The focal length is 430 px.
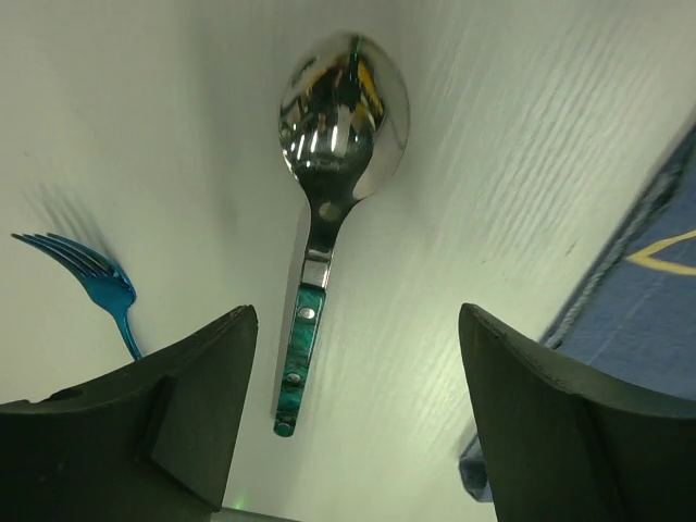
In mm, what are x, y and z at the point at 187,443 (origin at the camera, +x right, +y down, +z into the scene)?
(-36, 39, 91)

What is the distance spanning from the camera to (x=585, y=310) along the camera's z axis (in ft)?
0.58

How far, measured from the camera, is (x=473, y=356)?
5.13 inches

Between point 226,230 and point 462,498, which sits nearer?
point 226,230

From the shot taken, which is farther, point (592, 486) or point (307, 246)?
point (307, 246)

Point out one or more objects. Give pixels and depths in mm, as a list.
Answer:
- fork (92, 285): 198 mm
- spoon (325, 206): 149 mm

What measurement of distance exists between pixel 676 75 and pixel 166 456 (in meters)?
0.17

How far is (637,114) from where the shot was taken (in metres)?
0.13

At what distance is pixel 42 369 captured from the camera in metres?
0.24

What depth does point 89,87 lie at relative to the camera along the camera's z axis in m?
0.15

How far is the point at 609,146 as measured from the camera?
0.458 ft

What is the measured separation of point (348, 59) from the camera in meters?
0.12

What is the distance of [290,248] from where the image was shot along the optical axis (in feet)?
0.58

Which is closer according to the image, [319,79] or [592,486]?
[592,486]

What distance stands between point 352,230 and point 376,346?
0.214ft

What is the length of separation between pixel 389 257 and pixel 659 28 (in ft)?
0.36

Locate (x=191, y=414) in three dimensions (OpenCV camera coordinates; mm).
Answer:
(-36, 34, 94)

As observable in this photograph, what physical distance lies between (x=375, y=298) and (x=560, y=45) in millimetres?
115
